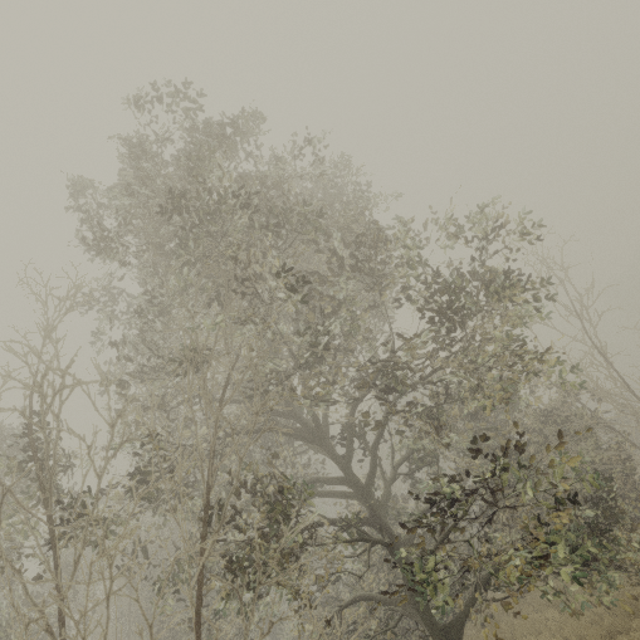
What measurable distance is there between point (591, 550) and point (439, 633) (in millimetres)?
3365

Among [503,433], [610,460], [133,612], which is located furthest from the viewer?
[133,612]

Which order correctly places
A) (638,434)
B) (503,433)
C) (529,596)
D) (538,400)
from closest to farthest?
(538,400) → (503,433) → (529,596) → (638,434)

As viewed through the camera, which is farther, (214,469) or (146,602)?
(146,602)

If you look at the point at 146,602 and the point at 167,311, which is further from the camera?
the point at 146,602

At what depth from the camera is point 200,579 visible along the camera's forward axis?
490 cm

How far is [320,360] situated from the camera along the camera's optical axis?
894 centimetres

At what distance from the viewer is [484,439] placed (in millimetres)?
6170

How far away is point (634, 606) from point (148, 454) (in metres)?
11.4

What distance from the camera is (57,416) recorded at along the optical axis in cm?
556

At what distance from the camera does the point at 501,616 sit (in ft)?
45.7

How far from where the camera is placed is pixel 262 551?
22.0 feet

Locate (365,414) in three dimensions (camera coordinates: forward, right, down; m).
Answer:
(8.18, 0.86, 1.91)

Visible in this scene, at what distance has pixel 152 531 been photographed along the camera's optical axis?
17.5 metres

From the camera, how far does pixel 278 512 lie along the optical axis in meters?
6.54

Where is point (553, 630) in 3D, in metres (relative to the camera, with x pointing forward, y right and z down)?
(11.23, 6.18, 8.33)

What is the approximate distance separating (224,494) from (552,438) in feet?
33.3

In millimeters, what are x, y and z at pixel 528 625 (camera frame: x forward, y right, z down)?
(11871, 5850, 8707)

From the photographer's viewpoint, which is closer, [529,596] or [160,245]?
[160,245]

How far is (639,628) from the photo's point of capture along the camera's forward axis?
9.25m

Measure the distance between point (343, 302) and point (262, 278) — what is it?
5.89ft
